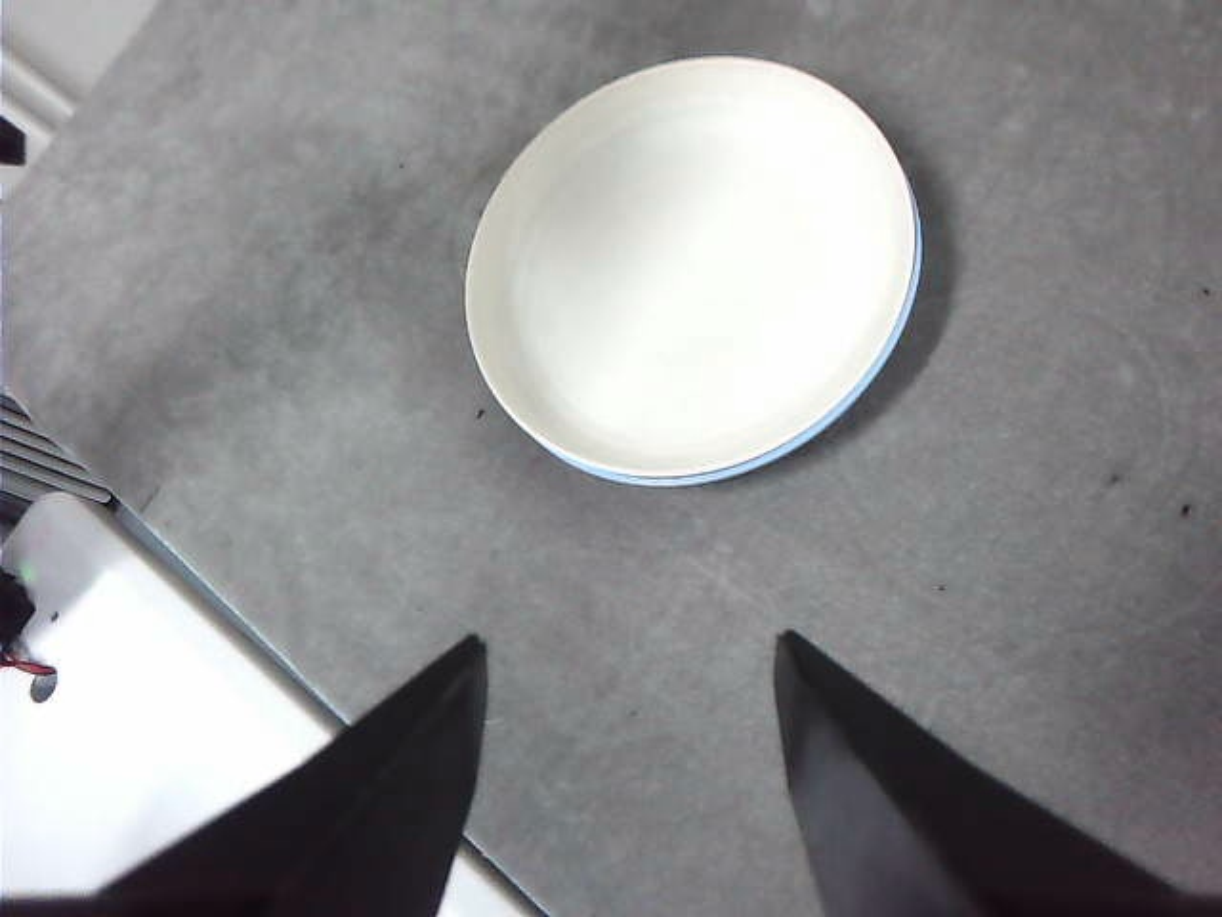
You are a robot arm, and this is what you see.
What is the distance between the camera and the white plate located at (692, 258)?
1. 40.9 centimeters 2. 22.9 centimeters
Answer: 1
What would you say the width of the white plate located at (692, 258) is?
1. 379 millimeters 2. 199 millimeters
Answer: 2
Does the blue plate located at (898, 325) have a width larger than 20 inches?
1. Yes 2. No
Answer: 2
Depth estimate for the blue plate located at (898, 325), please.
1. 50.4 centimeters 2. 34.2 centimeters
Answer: 2
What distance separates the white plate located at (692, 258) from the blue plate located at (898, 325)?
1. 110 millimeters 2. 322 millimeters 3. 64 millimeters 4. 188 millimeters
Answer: 1
